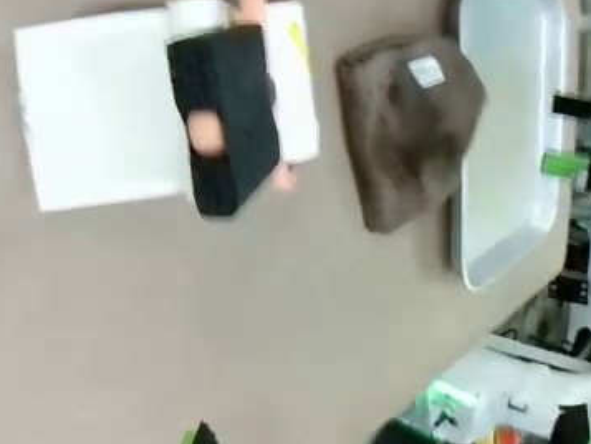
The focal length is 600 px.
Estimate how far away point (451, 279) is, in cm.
69.8
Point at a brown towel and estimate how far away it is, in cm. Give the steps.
Location: (411, 91)
Edges: (402, 37), (430, 206)
Span in the image = √((430 − 402)² + (206 − 37)²) = 171 px
True span ≈ 16.0 cm
Distance from the camera = focal length × true span ÷ span in the image = 600 × 16.0 ÷ 171 = 56.1 cm
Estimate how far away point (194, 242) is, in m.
0.407
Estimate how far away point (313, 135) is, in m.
0.392
